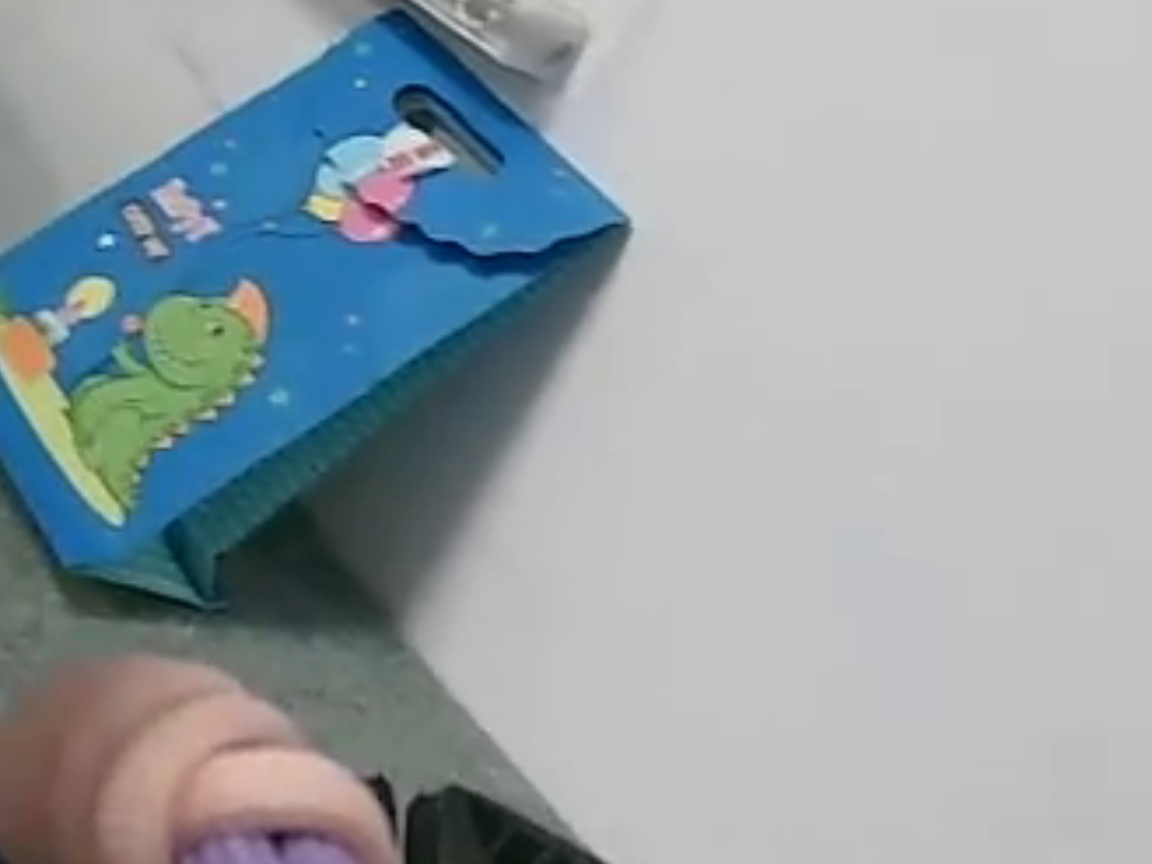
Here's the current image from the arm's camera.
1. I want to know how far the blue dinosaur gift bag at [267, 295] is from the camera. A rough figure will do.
69 cm
